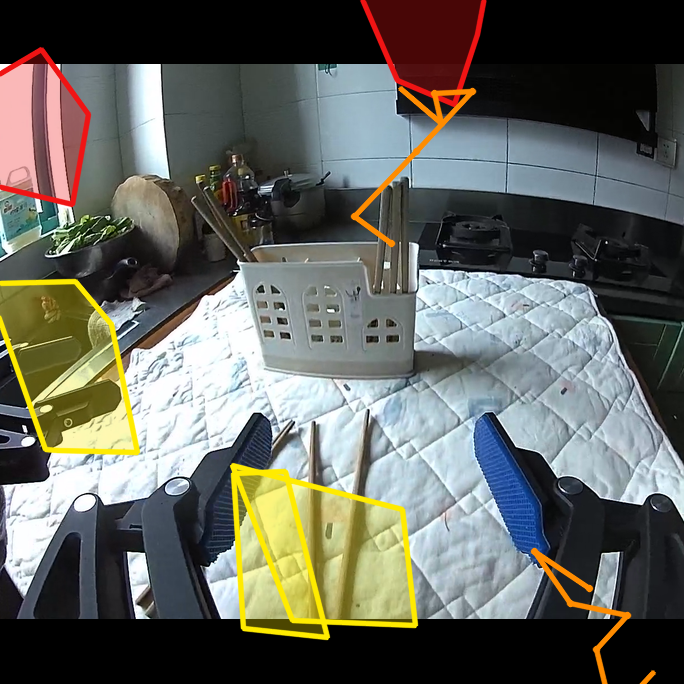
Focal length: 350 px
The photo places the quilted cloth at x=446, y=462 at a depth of twenty-nine centimetres.
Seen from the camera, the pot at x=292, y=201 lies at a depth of ninety-eight centimetres.
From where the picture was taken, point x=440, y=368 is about forty centimetres away.
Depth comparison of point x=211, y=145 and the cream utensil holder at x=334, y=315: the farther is point x=211, y=145.
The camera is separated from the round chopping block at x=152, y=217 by seventy-nine centimetres.
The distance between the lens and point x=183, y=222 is seventy-nine centimetres.
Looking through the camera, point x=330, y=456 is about thirty-one centimetres away.
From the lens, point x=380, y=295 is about thirty-five centimetres away.
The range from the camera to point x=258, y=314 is thirty-nine centimetres.
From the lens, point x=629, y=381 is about thirty-two centimetres away.
